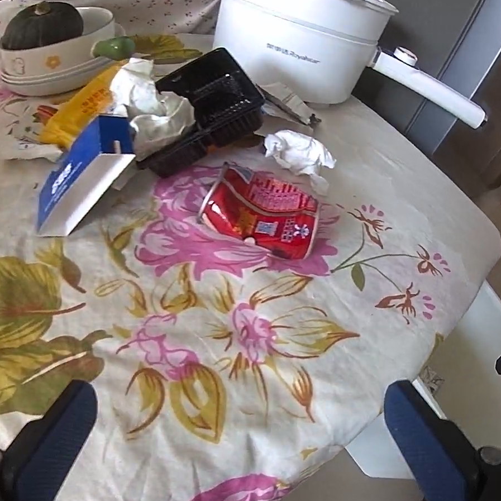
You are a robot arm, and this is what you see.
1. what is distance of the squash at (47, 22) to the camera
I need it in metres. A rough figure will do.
0.25
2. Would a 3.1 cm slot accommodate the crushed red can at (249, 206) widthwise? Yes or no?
No.
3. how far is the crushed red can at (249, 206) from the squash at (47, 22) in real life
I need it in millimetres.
321
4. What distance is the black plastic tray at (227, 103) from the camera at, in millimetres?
280
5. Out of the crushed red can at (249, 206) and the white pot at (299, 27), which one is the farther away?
white pot
